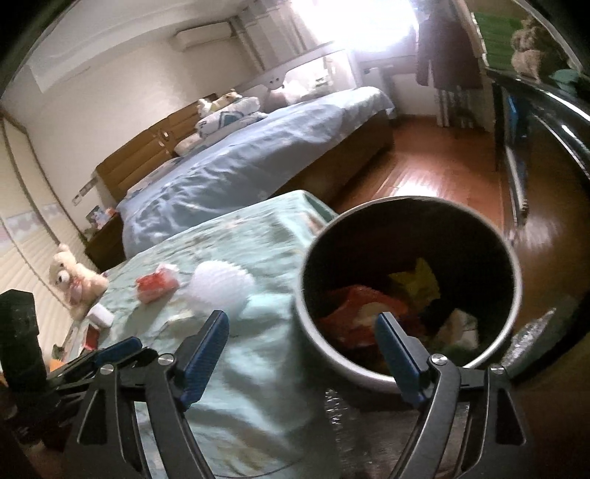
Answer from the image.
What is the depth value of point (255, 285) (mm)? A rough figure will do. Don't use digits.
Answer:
Two hundred sixty-four millimetres.
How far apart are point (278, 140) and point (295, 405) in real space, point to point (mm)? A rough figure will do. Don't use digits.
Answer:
Eight hundred eighty-three millimetres.
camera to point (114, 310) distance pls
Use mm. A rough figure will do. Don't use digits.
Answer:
Three hundred seventy-two millimetres.
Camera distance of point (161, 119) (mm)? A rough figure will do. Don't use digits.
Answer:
Two thousand five millimetres.
